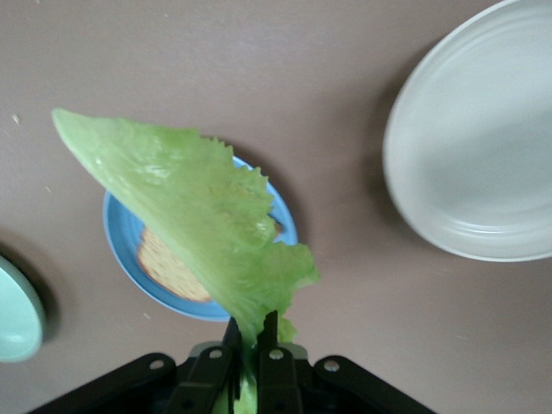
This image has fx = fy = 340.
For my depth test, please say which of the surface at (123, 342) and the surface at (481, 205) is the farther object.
The surface at (123, 342)

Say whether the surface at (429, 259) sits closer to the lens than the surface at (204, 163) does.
No

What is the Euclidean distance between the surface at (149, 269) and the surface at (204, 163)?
Approx. 0.277 m

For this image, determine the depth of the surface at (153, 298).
Approx. 0.383 m

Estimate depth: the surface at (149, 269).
Approx. 0.368 m

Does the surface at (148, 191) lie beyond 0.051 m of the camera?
Yes

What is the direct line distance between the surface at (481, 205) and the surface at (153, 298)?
Approx. 0.353 m

